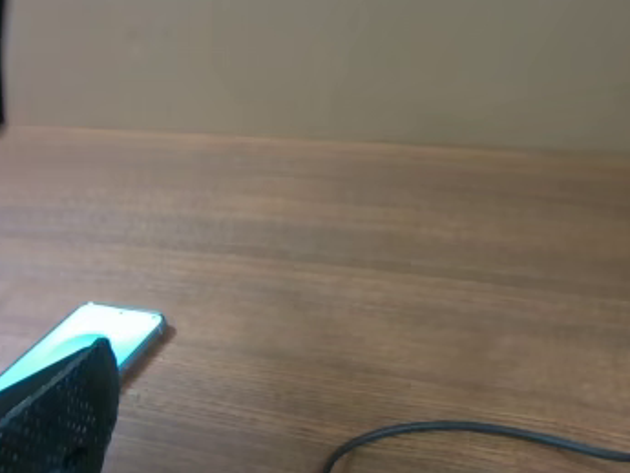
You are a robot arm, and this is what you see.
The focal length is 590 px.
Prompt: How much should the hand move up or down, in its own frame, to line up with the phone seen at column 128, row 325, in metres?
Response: down by 0.185

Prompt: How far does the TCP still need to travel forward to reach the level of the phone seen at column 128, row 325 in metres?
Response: 0.230

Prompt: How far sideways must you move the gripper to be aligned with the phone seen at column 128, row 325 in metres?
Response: left by 0.181

